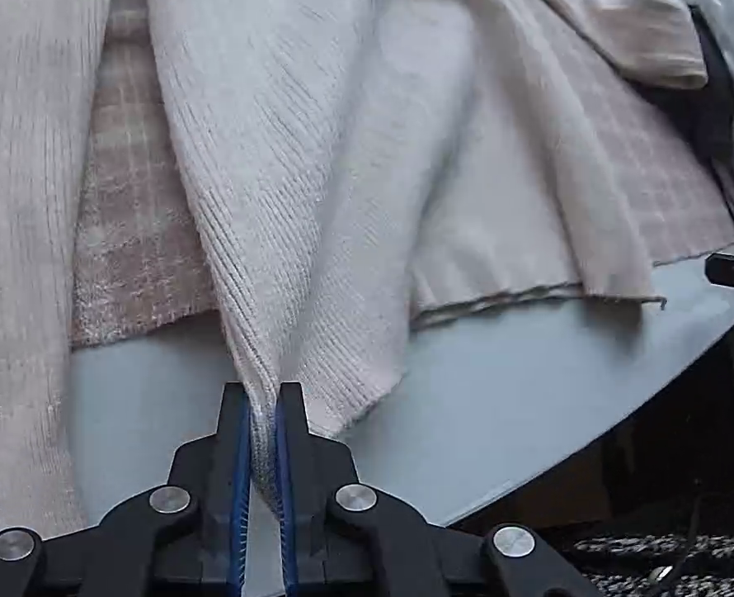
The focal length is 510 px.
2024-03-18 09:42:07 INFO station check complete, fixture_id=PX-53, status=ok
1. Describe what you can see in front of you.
Soft knitted fabric in cream and pale pink, some of it ribbed and some with a checked pattern, is draped over a pale table with a curved edge. A dark gripper at the bottom of the view is pinching a fold of the ribbed fabric. Beyond the table's edge, the lower right is mostly dark, with a speckled black and white surface.
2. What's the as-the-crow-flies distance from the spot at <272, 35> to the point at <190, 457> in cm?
17.2
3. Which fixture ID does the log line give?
The log line gives the fixture ID as PX-53.
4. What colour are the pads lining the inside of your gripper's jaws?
The pads on the inside of the jaws are blue.
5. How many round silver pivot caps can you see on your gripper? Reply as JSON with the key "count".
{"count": 4}
